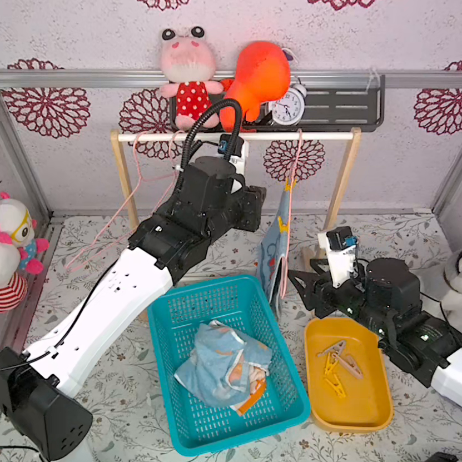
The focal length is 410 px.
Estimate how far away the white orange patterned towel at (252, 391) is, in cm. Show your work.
Physical size ≈ 10.6 cm
Endpoints: (242, 415), (261, 367)
Size in the image = √((261 - 242)² + (415 - 367)²) = 52 px
Depth = focal length × physical size / size in the image = 410 × 10.6 / 52 = 83.6 cm
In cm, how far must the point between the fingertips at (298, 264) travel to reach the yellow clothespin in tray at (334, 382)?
31.5
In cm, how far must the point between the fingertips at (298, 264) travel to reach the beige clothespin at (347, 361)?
31.4
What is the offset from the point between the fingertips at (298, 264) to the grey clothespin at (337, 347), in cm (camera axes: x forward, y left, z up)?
20.0, -12.5, -19.7
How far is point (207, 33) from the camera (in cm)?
88.6
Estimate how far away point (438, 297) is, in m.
0.923
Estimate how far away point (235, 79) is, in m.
0.883
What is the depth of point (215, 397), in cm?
82.9
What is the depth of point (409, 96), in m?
1.003
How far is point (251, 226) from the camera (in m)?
0.656
